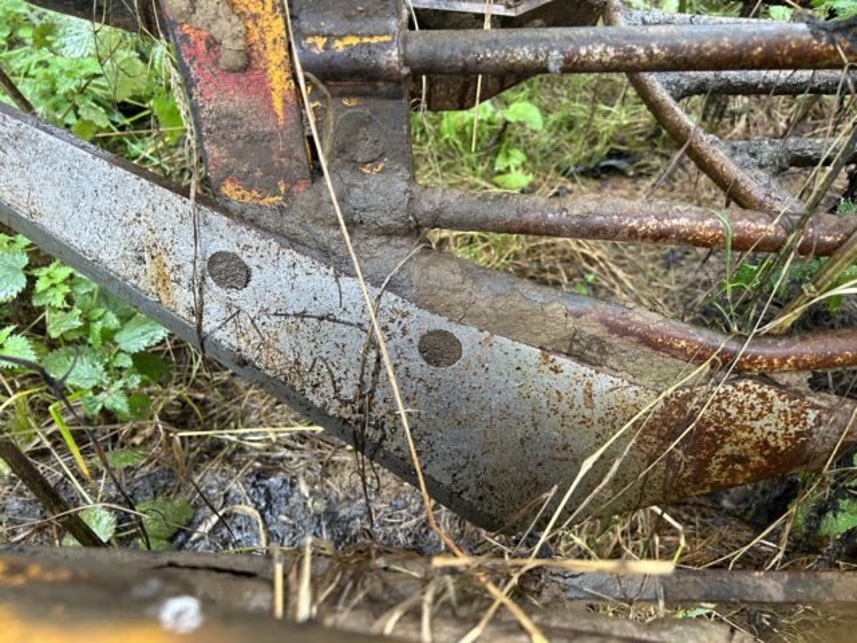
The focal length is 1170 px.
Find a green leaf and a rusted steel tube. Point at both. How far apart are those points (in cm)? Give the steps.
Green leaf: pixel (81, 369), depth ≈ 97.1 cm
Rusted steel tube: pixel (623, 47), depth ≈ 66.0 cm
Gap in the image plane ≈ 44.1 cm
Depth gap = 97.1 - 66.0 = 31.1 cm
Total distance = √(gap in the image plane² + depth gap²) = √(44.1² + 31.1²) = 54.0 cm
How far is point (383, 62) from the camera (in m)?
0.677
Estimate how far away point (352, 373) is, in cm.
74.2
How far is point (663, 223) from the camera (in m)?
0.719
